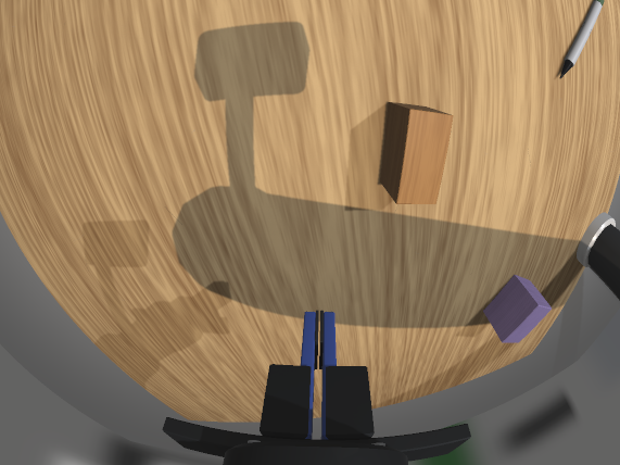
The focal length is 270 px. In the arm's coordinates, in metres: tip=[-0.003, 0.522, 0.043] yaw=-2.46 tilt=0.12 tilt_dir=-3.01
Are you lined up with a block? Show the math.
Block: pixel (415, 152)
Where the gripper would land: (307, 219)
Gap right in the picture ≈ 0.059 m
Gap up in the picture ≈ 0.064 m
Picture right, in the arm's axes = (cos(yaw), sin(yaw)) = (cos(-2.46), sin(-2.46)) = (-0.777, -0.630)
Picture up, in the arm's axes = (-sin(yaw), cos(yaw)) = (0.630, -0.777)
Move = gap right · picture right + gap up · picture up = 0.059 · (-0.777, -0.630) + 0.064 · (0.630, -0.777) = (-0.006, -0.087) m
New position = tip + move = (-0.003, 0.522) + (-0.006, -0.087) = (-0.009, 0.435) m
Length of the move = √((-0.006)² + (-0.087)²) = 0.087 m
Lined up (within 0.02 m)? 0.087 ≥ 0.02, so no
